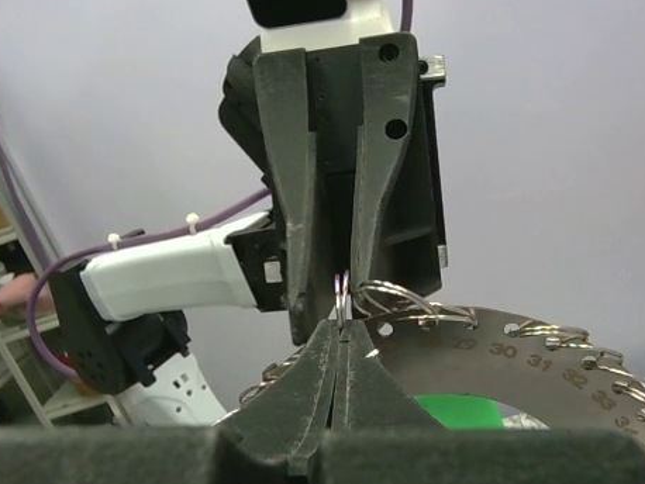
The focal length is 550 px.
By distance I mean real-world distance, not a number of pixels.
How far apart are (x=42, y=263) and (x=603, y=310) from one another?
784mm

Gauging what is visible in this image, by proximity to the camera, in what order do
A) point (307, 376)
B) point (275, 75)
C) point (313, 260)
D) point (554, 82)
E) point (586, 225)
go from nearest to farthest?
point (307, 376)
point (313, 260)
point (275, 75)
point (554, 82)
point (586, 225)

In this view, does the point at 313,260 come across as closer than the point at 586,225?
Yes

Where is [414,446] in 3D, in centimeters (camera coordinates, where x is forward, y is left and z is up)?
(3.3, -0.6, -1.2)

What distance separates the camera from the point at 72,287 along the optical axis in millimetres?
460

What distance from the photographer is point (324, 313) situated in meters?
0.180

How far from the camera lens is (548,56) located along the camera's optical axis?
67.2 centimetres

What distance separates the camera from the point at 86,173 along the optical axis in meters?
0.760

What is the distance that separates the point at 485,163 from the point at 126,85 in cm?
47.1

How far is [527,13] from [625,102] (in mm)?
171

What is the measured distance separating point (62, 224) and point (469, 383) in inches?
28.31

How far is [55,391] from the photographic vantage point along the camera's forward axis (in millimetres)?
2684

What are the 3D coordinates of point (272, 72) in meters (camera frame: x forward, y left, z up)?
(0.219, 0.019, 0.066)

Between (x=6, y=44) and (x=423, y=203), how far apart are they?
0.700m

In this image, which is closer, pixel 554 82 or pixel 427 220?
pixel 427 220

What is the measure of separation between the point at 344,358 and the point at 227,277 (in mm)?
298

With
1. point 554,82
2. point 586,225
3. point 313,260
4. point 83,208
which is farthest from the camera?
point 83,208

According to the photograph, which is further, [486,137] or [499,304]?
[499,304]

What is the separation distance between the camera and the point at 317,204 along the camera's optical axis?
0.625 feet

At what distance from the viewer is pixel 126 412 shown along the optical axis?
0.529 m

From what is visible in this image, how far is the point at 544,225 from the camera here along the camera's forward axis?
0.733m

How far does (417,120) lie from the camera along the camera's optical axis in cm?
21.4

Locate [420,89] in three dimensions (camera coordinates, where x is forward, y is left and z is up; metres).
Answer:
(0.212, -0.038, 0.058)
